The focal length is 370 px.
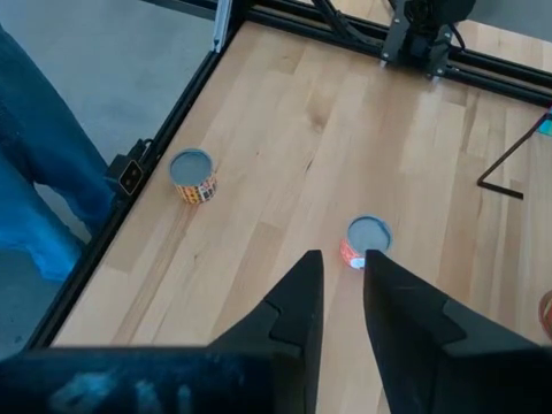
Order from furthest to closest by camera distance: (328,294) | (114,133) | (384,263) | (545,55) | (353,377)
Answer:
(114,133)
(545,55)
(328,294)
(353,377)
(384,263)

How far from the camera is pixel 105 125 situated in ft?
5.696

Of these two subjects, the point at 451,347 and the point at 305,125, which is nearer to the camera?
the point at 451,347

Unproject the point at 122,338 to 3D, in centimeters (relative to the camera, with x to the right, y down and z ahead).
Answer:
(-20.4, 17.6, 50.4)

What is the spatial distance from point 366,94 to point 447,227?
291 millimetres

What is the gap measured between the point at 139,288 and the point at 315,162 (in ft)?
1.097

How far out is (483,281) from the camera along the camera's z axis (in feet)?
1.757

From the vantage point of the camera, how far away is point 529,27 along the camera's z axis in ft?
7.018

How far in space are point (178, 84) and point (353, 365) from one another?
5.535ft

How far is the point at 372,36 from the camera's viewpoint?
2.453ft

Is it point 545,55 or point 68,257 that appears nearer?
point 545,55

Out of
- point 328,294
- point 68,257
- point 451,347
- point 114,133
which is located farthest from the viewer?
point 114,133

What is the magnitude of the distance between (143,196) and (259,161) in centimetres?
19.3

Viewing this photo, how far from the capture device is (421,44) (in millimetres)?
680

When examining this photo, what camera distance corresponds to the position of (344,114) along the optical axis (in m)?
0.668

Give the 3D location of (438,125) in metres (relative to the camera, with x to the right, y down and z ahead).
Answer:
(0.302, -0.150, 0.660)

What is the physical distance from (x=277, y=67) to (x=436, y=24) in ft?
0.972

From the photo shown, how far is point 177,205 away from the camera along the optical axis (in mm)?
589

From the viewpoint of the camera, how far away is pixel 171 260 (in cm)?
55.0

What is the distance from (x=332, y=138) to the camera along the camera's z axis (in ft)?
2.119

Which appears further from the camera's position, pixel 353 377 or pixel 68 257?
pixel 68 257

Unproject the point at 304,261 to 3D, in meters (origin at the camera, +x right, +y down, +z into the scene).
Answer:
(0.007, 0.014, 0.092)

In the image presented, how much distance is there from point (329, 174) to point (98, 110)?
5.030ft
